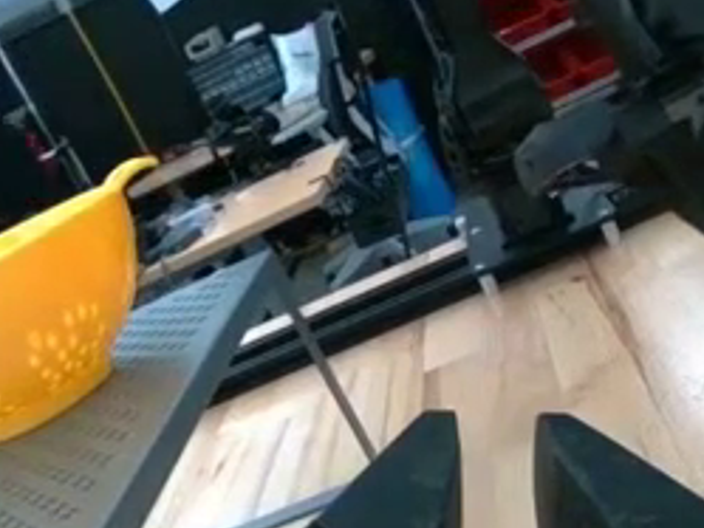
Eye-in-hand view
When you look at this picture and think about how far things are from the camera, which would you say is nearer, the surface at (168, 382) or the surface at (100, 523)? the surface at (100, 523)
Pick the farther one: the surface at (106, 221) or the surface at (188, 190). the surface at (188, 190)
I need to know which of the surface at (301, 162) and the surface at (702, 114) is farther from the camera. the surface at (301, 162)
